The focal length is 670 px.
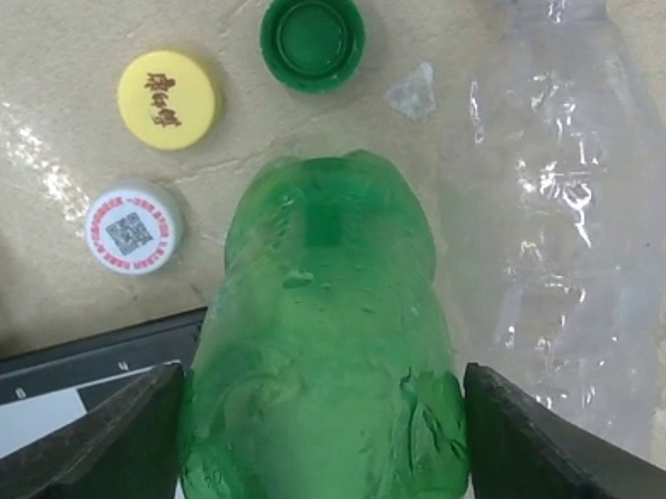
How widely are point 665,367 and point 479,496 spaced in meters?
0.176

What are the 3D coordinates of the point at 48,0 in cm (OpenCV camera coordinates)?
(-8.3, -7.3, 20.0)

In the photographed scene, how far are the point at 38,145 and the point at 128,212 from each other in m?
0.036

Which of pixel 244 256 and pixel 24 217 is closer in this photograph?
pixel 244 256

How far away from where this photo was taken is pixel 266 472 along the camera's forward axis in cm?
10.3

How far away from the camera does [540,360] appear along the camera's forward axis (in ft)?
0.821

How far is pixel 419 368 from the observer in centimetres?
12.2

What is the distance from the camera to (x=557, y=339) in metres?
0.248

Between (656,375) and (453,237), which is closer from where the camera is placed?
(453,237)

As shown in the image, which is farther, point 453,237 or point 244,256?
point 453,237

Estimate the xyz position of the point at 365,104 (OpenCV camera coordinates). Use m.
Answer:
(0.010, -0.046, 0.216)

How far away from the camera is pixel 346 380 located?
0.112 metres

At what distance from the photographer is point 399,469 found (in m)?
0.108

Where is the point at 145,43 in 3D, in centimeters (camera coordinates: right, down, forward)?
(-5.6, -6.2, 20.6)

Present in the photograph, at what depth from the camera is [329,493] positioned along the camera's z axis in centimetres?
10.2

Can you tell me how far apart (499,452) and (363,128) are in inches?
5.34

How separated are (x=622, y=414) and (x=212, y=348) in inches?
7.83

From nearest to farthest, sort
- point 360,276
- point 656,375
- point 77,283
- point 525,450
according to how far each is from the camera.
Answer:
point 525,450 < point 360,276 < point 77,283 < point 656,375

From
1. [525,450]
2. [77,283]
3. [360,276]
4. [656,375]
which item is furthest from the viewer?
[656,375]

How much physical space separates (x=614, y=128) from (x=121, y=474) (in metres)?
0.197

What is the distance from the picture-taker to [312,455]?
0.104m

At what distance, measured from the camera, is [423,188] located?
0.226 metres

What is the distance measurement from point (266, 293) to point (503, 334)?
0.141 metres
